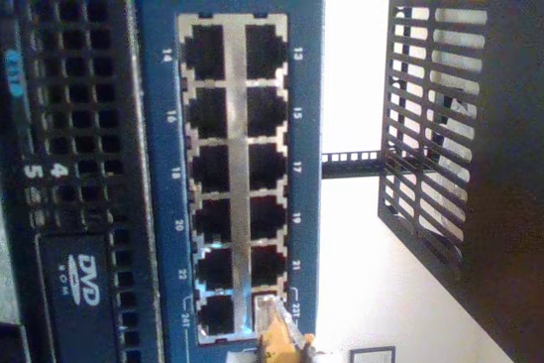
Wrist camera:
Along its longest axis, the DVD logo measures 1.3 centimetres.
From the lens, the DVD logo is about 14.9 centimetres away.
